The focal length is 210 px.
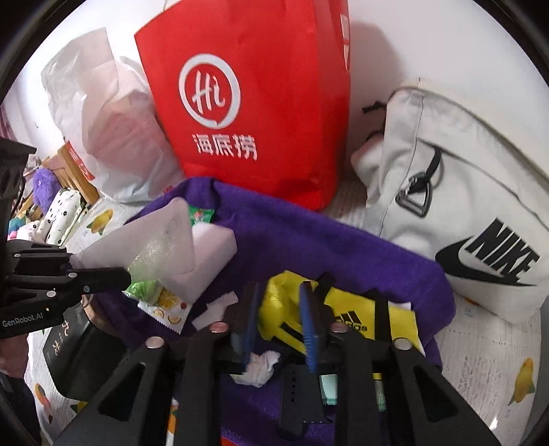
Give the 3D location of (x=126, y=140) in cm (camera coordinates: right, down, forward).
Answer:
(-22.9, -14.0, 23.3)

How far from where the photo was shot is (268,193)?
0.792ft

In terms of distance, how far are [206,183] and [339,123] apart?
17.8 cm

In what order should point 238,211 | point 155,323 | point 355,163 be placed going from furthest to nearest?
1. point 238,211
2. point 355,163
3. point 155,323

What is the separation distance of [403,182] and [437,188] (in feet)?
0.113

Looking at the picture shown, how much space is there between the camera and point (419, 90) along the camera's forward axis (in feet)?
0.409

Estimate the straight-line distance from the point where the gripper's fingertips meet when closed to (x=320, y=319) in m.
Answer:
0.049

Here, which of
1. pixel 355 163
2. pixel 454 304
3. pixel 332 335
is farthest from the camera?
pixel 355 163

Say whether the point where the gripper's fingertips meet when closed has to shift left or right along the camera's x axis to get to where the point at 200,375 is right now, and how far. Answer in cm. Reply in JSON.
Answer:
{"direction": "left", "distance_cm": 2.5}

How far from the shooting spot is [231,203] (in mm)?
257

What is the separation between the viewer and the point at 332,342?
0.240 feet

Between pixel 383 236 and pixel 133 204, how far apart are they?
15.65 inches

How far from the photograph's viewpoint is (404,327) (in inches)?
4.59

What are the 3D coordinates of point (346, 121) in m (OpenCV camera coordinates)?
(0.080, -0.134, 0.218)

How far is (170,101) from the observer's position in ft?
0.640

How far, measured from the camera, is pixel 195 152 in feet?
0.821

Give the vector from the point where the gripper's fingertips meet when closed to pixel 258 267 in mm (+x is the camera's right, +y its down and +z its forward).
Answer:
(-22, -1, 86)

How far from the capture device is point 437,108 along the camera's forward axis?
119mm

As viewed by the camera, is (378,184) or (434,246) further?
(378,184)

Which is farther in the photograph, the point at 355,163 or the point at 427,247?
the point at 355,163

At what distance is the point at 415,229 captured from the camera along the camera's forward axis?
0.164m

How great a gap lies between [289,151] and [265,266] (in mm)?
116

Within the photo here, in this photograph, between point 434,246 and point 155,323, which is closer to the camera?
point 434,246

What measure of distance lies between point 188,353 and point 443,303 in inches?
7.47

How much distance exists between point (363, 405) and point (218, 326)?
0.062 m

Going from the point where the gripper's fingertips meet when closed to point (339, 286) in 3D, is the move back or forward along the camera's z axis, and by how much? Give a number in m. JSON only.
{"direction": "forward", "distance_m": 0.063}

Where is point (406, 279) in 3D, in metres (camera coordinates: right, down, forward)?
(0.120, 0.044, 0.170)
